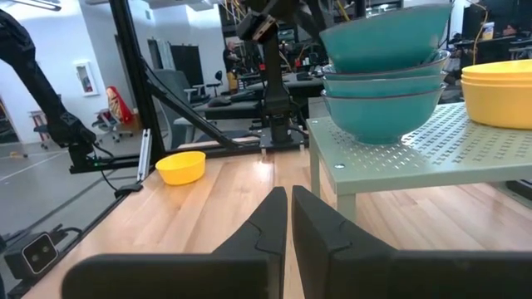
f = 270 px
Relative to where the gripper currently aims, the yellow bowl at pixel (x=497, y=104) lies 22.5 cm to the right and 0.5 cm up.
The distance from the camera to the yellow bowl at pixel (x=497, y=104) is 26.9 cm.
